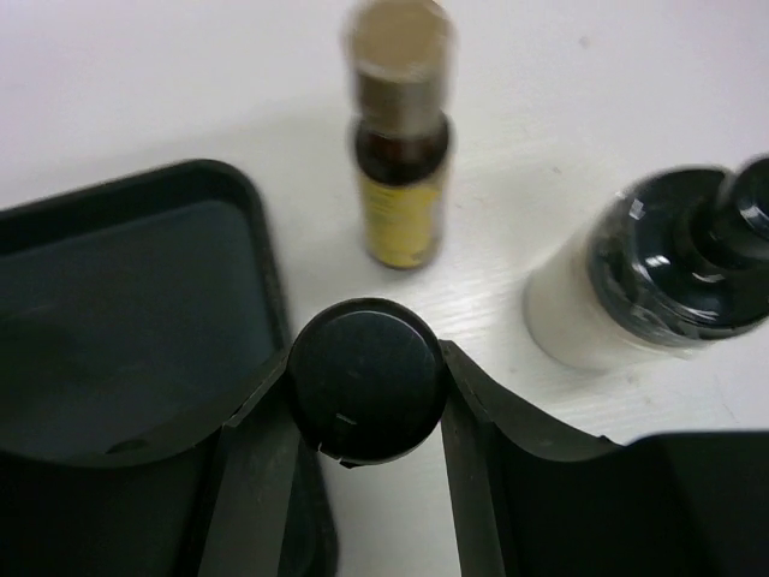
Query: Tell me the distance between the camera and the black lid @ 648,289. Measure in cm. Roughly is fine. Use a full sentence.
Result: Judging by eye, the black lid @ 648,289 is 14 cm from the camera.
Query: Tell me the distance between the camera and the black tray @ 120,302. Measure in cm. Roughly is fine. Use a full sentence.
Result: Judging by eye, the black tray @ 120,302 is 27 cm from the camera.
Query: Tell me the distance between the camera and the dark bottle @ 368,379. Measure in cm. Roughly is fine. Use a full sentence.
Result: Judging by eye, the dark bottle @ 368,379 is 12 cm from the camera.
Query: Tell me the distance between the camera and the brown cap @ 399,66. Measure in cm. Roughly is fine. Use a full sentence.
Result: Judging by eye, the brown cap @ 399,66 is 12 cm from the camera.
Query: Would a ruler show the dark bottle @ 368,379 as wider than 3 cm?
Result: Yes
Query: Based on this photo, what's the distance between the black lid @ 648,289 and the black tray @ 120,302? Measure in cm. Roughly is fine. Use a full sentence.
Result: The distance separating the black lid @ 648,289 and the black tray @ 120,302 is roughly 26 cm.
